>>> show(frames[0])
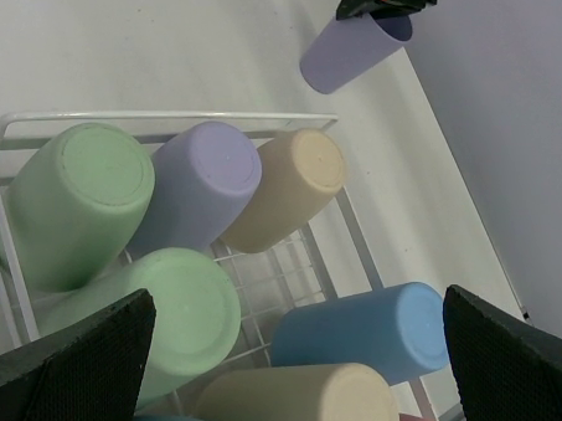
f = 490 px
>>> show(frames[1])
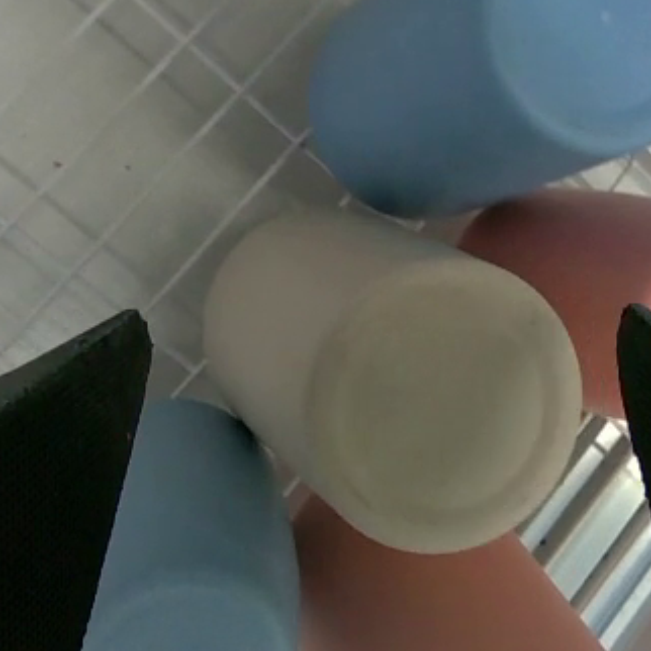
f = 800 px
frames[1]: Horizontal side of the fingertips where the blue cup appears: right
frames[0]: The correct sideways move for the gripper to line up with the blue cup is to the right.
